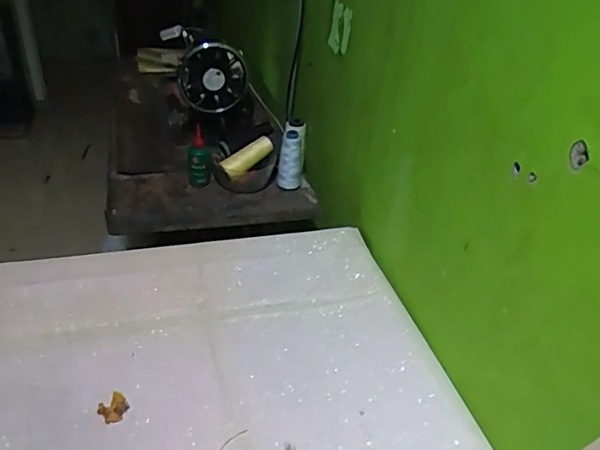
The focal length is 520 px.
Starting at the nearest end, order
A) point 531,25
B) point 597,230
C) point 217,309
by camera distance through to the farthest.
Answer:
point 597,230, point 531,25, point 217,309

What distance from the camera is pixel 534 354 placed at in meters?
0.534

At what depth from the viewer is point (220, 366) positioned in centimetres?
64.8

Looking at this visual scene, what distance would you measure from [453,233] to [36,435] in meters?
0.526

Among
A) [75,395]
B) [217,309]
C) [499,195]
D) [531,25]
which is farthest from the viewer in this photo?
[217,309]

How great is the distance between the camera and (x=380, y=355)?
0.689m

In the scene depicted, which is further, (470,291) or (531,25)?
(470,291)

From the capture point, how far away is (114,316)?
703 mm

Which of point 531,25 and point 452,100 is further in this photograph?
point 452,100

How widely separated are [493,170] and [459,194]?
68 millimetres

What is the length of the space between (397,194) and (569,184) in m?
0.326

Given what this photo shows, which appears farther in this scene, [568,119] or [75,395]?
[75,395]

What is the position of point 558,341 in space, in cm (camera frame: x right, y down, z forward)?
(24.4, 11.0, 50.6)

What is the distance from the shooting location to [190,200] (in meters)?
0.944

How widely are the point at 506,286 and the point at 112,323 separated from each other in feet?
1.636

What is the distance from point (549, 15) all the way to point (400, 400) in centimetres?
44.0

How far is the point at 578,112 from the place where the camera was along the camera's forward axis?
44.3 cm

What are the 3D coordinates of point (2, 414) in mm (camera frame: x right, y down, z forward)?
(-340, 218, 569)

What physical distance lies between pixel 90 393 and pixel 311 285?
13.28 inches

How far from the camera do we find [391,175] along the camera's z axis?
2.561 ft

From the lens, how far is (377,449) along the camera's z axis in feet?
1.897

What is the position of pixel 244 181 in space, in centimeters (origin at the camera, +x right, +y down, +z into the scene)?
(-10.4, -8.1, 95.2)

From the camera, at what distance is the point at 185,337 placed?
2.261ft
